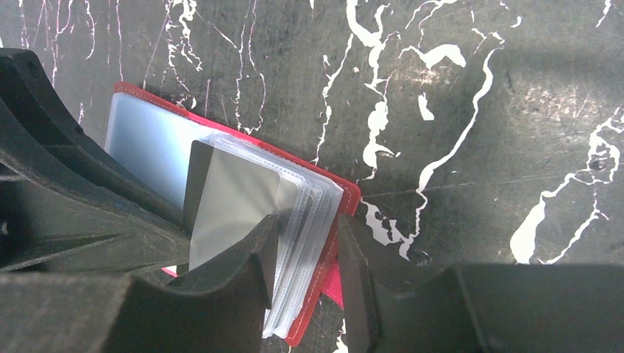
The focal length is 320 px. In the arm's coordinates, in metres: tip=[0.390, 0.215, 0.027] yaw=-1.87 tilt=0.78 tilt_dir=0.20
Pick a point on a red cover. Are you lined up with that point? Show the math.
Red cover: at (352, 194)
Spot straight below the gripper: (295, 217)
Offset right in the image ≈ 0.022 m
Offset up in the image ≈ 0.010 m
Image right, in the arm's axes = (cos(yaw), sin(yaw)) = (cos(-1.87), sin(-1.87)) = (-0.295, -0.956)
Image up, in the arm's axes = (-sin(yaw), cos(yaw)) = (0.956, -0.295)
Move = offset right × image right + offset up × image up = 0.022 × (-0.295, -0.956) + 0.010 × (0.956, -0.295) = (0.003, -0.024) m
Target = tip + move = (0.390, 0.215) + (0.003, -0.024) = (0.393, 0.191) m
Distance to move = √(0.003² + (-0.024)²) = 0.024 m
Lined up (within 0.02 m)? 0.024 ≥ 0.02, so no
